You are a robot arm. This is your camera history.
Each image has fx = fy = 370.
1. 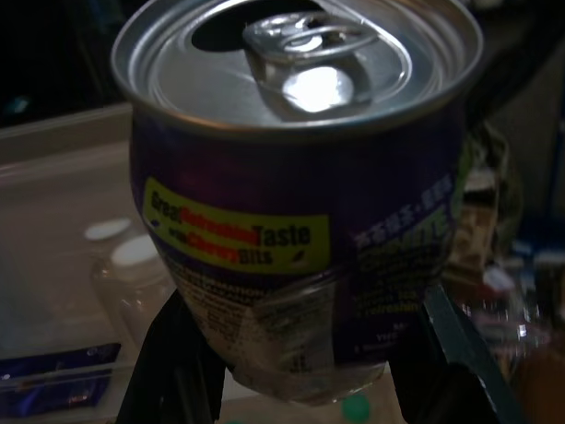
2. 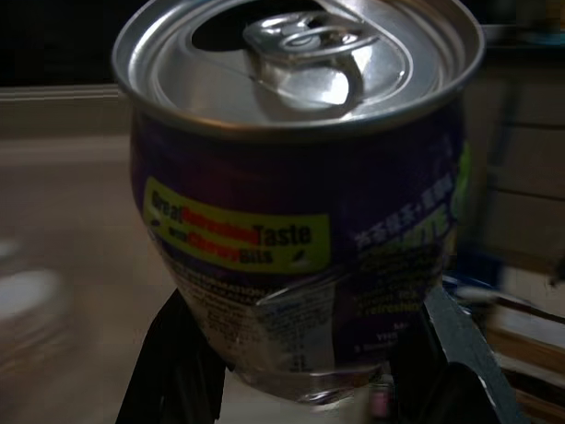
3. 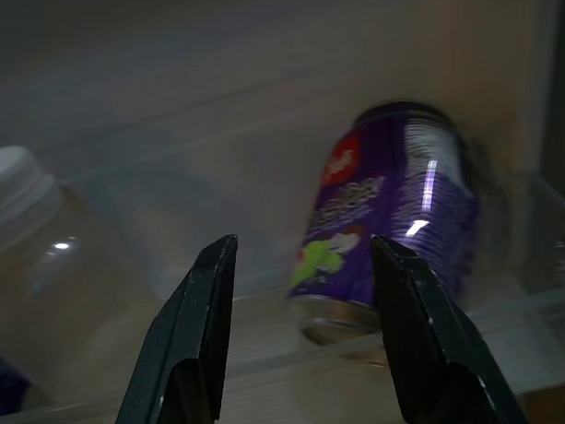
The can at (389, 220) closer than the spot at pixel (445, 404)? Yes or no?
No.
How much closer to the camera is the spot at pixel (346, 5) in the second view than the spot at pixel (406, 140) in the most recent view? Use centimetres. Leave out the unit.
9
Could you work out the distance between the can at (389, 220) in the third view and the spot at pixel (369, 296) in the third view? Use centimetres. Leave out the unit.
3
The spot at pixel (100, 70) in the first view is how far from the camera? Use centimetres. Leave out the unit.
52
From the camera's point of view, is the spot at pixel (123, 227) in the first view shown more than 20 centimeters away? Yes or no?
Yes.
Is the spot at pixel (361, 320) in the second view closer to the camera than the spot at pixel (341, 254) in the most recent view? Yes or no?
Yes.
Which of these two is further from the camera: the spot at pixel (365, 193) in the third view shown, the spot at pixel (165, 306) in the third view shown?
spot at pixel (365, 193) in the third view shown
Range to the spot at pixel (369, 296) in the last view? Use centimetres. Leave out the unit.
11
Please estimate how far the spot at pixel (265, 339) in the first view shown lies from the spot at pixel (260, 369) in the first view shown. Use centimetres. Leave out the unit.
1
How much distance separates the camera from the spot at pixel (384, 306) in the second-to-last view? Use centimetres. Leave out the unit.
6
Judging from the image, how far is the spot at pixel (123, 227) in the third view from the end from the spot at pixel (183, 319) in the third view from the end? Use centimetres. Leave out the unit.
22
